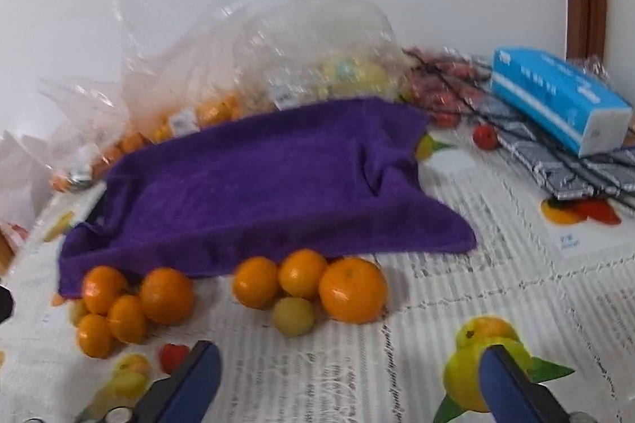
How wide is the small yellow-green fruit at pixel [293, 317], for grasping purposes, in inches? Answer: 1.1 inches
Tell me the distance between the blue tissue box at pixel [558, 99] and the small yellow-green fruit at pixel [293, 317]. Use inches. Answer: 12.3 inches
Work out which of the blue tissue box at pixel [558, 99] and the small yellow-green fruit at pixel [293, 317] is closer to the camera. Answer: The small yellow-green fruit
